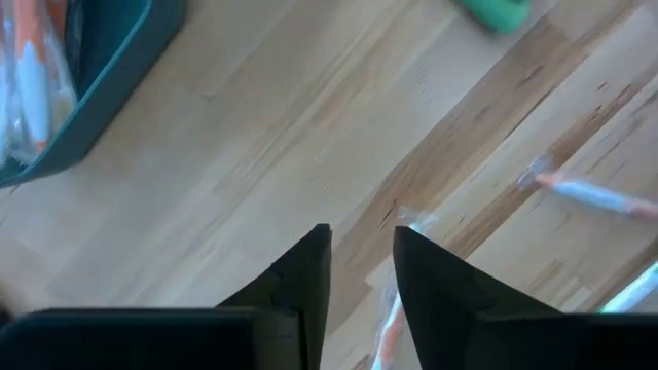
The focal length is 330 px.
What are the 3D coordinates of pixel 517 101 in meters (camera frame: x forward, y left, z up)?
(0.241, -0.136, 0.063)

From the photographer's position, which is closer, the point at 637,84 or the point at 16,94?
the point at 16,94

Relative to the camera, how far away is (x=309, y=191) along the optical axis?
25.1 cm

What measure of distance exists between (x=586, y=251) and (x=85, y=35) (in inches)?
15.82

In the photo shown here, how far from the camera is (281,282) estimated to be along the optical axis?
2.67 inches

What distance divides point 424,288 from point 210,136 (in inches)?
8.42

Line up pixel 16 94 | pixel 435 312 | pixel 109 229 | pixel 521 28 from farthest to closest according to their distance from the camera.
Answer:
pixel 109 229 → pixel 521 28 → pixel 16 94 → pixel 435 312

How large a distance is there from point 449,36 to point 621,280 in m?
0.22

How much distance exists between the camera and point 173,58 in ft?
0.80

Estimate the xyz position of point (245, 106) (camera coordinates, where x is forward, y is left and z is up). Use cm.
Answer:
(24.7, 6.4, 6.0)

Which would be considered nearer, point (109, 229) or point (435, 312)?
point (435, 312)

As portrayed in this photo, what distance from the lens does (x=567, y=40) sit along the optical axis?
23.7 cm

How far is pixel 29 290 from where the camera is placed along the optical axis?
262mm

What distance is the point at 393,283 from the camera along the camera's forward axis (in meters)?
0.26

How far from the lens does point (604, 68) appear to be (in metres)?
0.24

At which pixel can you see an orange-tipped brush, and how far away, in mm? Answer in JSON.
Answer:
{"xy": [590, 195], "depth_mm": 239}

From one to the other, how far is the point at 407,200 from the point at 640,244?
177 millimetres

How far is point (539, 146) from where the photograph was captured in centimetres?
24.4
